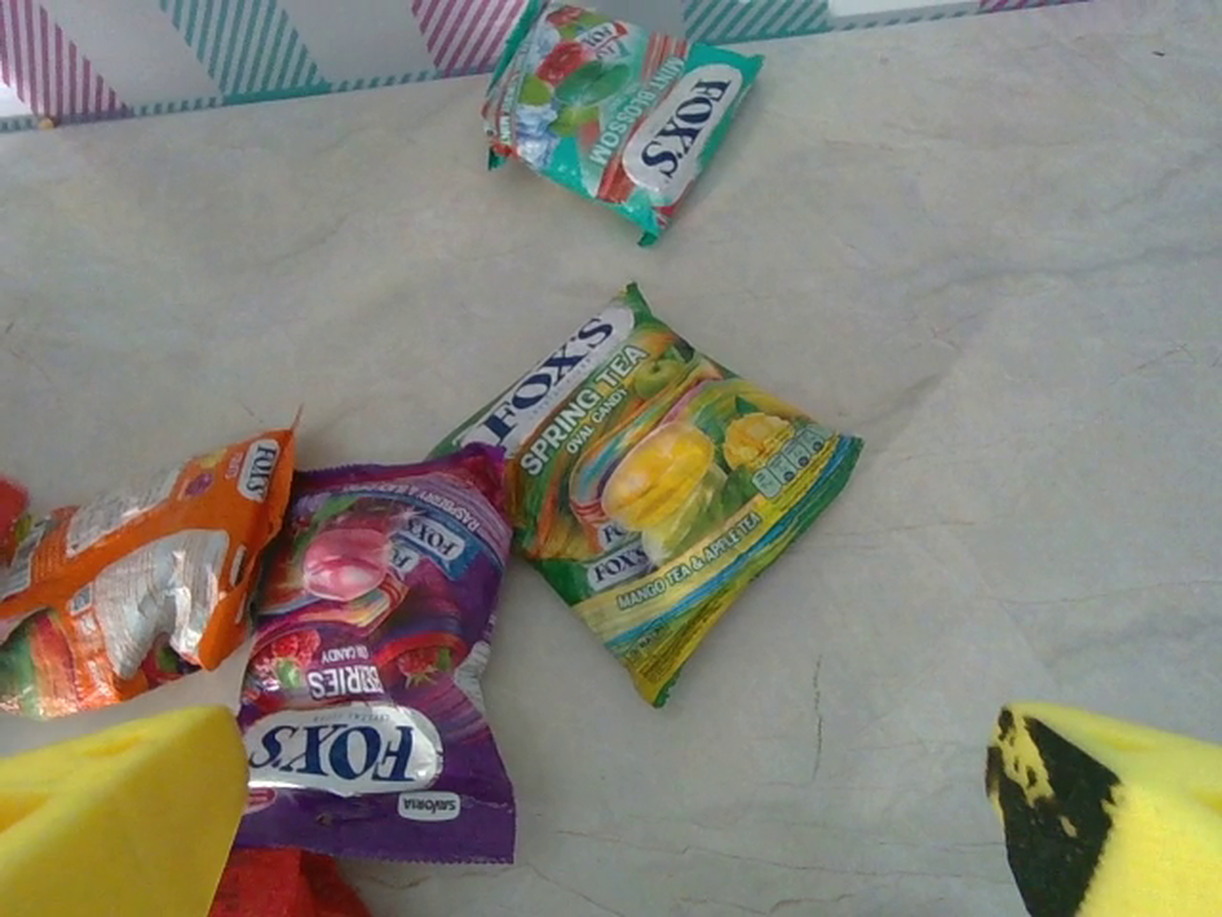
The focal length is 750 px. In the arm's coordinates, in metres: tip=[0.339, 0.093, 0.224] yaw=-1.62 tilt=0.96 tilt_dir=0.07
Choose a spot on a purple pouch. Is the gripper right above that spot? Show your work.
Purple pouch: pixel (371, 749)
Spot straight below the gripper: (710, 823)
Offset right in the image ~ -0.120 m
Offset up in the image ~ 0.025 m
Image right, in the arm's axes = (cos(yaw), sin(yaw)) = (cos(-1.62), sin(-1.62)) = (-0.049, -0.999)
Image up, in the arm's axes = (-sin(yaw), cos(yaw)) = (0.999, -0.049)
Move = offset right * image right + offset up * image up = -0.120 * (-0.049, -0.999) + 0.025 * (0.999, -0.049) = (0.031, 0.119) m
Goal = tip + move = (0.339, 0.093) + (0.031, 0.119) = (0.370, 0.212) m
Distance to move = sqrt(0.031**2 + 0.119**2) = 0.123 m
Lined up (within 0.02 m)? 0.123 >= 0.02, so no
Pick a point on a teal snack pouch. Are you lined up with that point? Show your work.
Teal snack pouch: pixel (617, 109)
Spot straight below the gripper: (710, 823)
Offset right in the image ~ -0.022 m
Offset up in the image ~ 0.343 m
Image right, in the arm's axes = (cos(yaw), sin(yaw)) = (cos(-1.62), sin(-1.62)) = (-0.049, -0.999)
Image up, in the arm's axes = (-sin(yaw), cos(yaw)) = (0.999, -0.049)
Move = offset right * image right + offset up * image up = -0.022 * (-0.049, -0.999) + 0.343 * (0.999, -0.049) = (0.344, 0.005) m
Goal = tip + move = (0.339, 0.093) + (0.344, 0.005) = (0.683, 0.098) m
Distance to move = sqrt(0.344**2 + 0.005**2) = 0.344 m
Lined up (within 0.02 m)? 0.344 >= 0.02, so no
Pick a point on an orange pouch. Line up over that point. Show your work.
Orange pouch: pixel (125, 587)
Spot straight below the gripper: (710, 823)
Offset right in the image ~ -0.229 m
Offset up in the image ~ 0.088 m
Image right, in the arm's axes = (cos(yaw), sin(yaw)) = (cos(-1.62), sin(-1.62)) = (-0.049, -0.999)
Image up, in the arm's axes = (-sin(yaw), cos(yaw)) = (0.999, -0.049)
Move = offset right * image right + offset up * image up = -0.229 * (-0.049, -0.999) + 0.088 * (0.999, -0.049) = (0.099, 0.224) m
Goal = tip + move = (0.339, 0.093) + (0.099, 0.224) = (0.438, 0.317) m
Distance to move = sqrt(0.099**2 + 0.224**2) = 0.245 m
Lined up before the move (within 0.02 m)? 0.245 >= 0.02, so no
